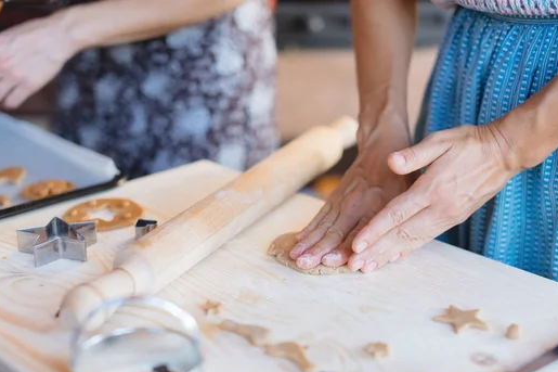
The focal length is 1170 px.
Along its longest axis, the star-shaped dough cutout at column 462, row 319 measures 46mm.
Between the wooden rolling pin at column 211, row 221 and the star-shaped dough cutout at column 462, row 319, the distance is 264mm.
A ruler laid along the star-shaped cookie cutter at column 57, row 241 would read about 75mm.
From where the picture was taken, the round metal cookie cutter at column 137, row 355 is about 959mm away.
